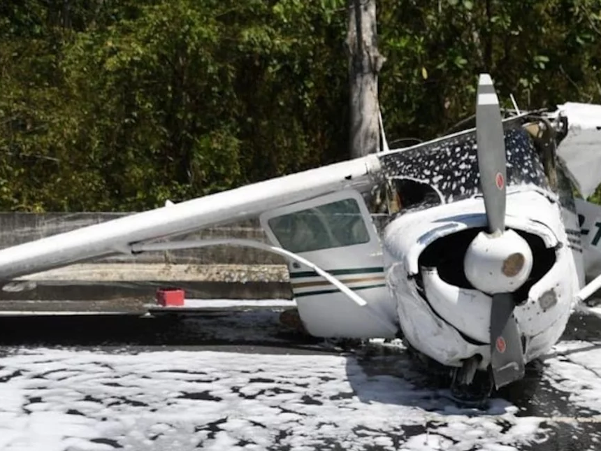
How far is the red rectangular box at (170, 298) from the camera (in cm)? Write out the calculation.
Endpoints: (156, 297), (185, 297)
True size ≈ 35.1 cm
Apparent size = 185 - 156 = 29 px
Focal length ≈ 1030 px
Distance = focal length * true size / apparent size = 1030 * 35.1 / 29 = 1246.7 cm
